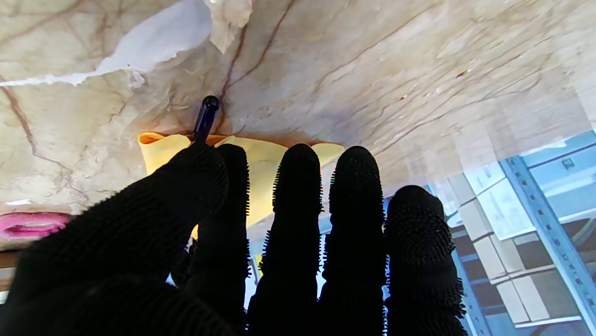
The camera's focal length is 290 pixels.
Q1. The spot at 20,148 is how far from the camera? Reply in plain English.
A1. In camera coordinates, the spot at 20,148 has a depth of 10.3 centimetres.

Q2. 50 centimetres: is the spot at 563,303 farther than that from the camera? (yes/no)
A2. No

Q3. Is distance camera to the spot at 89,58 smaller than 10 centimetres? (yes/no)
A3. Yes

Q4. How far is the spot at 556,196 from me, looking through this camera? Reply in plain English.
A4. The spot at 556,196 appears at a camera distance of 31.4 centimetres.

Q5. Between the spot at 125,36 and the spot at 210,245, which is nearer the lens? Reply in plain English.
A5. Weighing the spot at 210,245 against the spot at 125,36 for camera distance, the nearer is the spot at 125,36.

